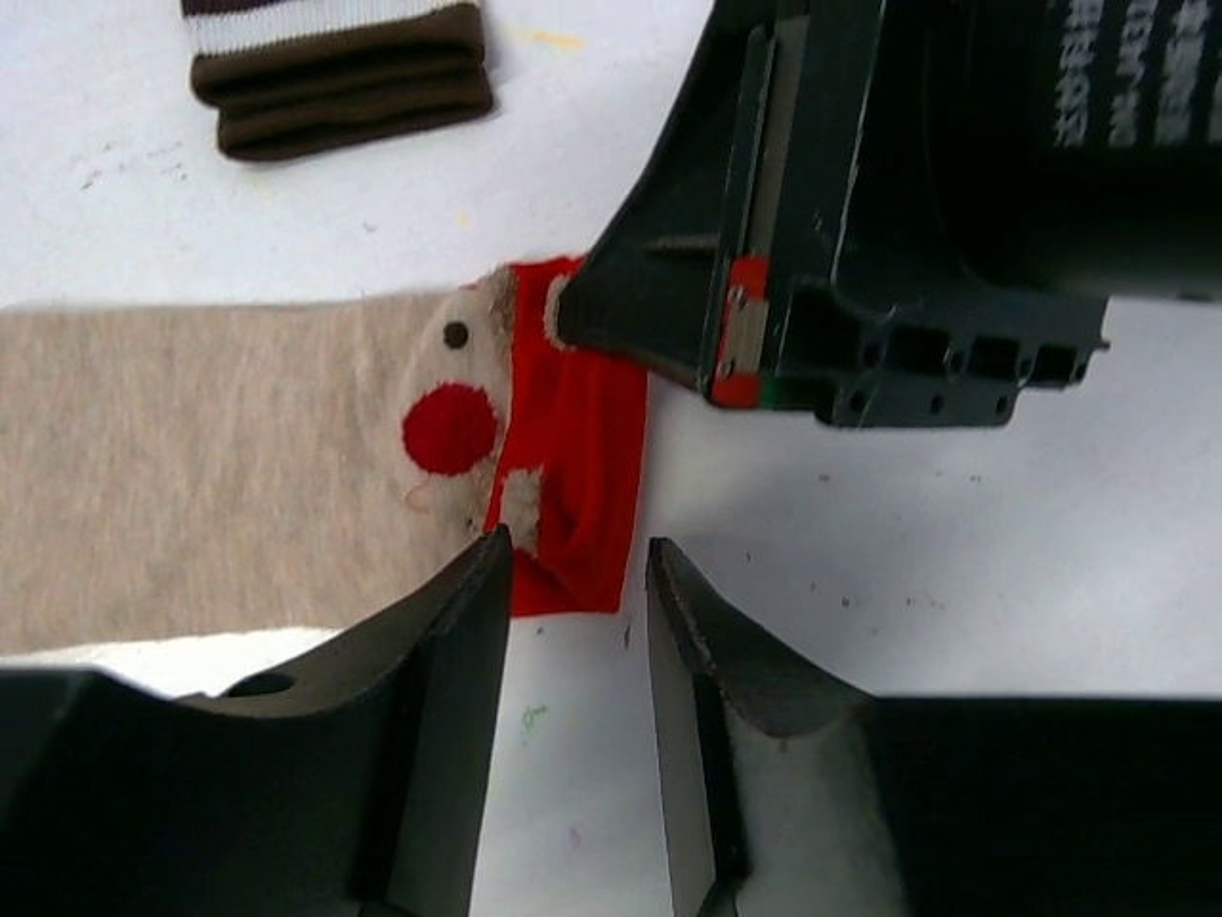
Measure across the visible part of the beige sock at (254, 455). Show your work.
True size ~ 8.0 cm
Edge pixels: (242, 309), (269, 627)
Size in the image = sqrt((269 - 242)**2 + (627 - 309)**2) = 319 px
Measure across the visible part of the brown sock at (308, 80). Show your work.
True size ~ 7.2 cm
Edge pixels: (191, 80), (487, 80)
Size in the image = 487 - 191 = 296 px
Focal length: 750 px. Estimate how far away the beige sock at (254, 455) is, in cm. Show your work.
Distance = focal length * true size / size in the image = 750 * 8.0 / 319 = 18.8 cm
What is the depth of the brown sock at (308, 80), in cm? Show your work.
Distance = focal length * true size / size in the image = 750 * 7.2 / 296 = 18.2 cm
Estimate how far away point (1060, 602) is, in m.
0.192
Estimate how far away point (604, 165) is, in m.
0.197
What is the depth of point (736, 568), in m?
0.189
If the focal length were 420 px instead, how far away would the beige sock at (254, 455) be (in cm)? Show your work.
Distance = focal length * true size / size in the image = 420 * 8.0 / 319 = 10.5 cm
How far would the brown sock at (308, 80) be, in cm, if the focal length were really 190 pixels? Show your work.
Distance = focal length * true size / size in the image = 190 * 7.2 / 296 = 4.6 cm
